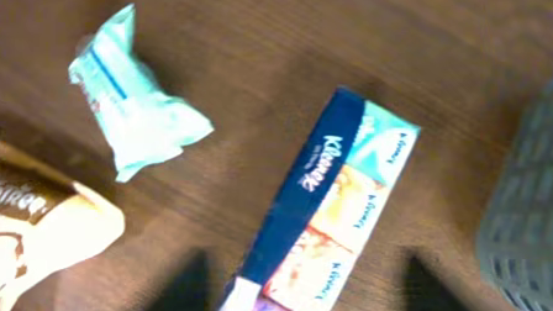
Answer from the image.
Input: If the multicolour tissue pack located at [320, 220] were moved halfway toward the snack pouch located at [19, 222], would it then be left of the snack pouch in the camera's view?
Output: No
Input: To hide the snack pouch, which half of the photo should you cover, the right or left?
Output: Left
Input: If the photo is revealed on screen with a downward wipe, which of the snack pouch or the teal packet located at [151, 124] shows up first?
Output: The teal packet
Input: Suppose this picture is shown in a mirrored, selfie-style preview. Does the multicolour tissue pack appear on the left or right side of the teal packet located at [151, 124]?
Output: Left
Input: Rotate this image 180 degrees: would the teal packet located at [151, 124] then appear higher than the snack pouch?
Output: No
